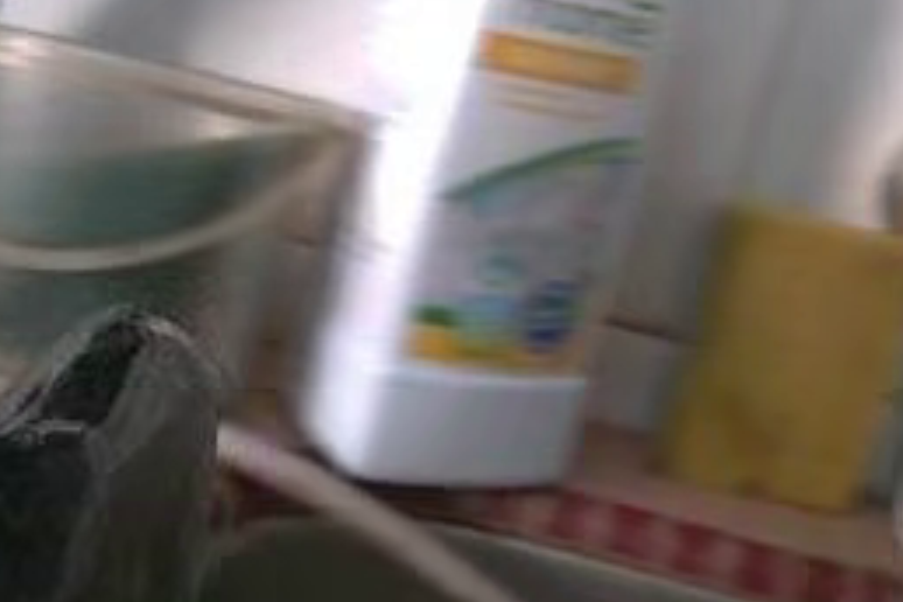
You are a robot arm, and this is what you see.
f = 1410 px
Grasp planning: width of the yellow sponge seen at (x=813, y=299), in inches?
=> 2.5 inches
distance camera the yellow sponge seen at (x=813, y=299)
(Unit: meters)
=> 0.440 meters
